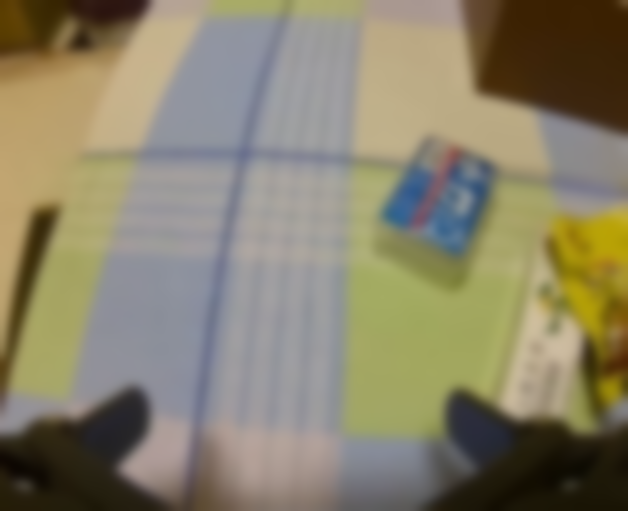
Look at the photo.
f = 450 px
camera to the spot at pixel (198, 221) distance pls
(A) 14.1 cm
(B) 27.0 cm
B
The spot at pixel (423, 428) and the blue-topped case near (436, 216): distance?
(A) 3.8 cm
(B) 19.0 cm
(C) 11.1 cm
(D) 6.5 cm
C
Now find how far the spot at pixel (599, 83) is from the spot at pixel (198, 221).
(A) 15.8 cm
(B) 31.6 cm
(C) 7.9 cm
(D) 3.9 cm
B
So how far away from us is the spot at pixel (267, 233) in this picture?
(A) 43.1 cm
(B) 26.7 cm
B
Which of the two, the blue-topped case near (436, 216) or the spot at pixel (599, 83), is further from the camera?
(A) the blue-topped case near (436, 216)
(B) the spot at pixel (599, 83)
B
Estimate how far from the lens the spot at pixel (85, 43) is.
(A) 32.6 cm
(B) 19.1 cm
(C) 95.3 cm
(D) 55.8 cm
C
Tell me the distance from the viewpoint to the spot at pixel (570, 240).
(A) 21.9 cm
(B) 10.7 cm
A
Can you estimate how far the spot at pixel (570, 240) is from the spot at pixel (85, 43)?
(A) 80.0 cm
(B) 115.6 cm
B
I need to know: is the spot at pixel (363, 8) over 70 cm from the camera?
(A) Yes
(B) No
B
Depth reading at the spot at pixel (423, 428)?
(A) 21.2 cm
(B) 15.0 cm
A
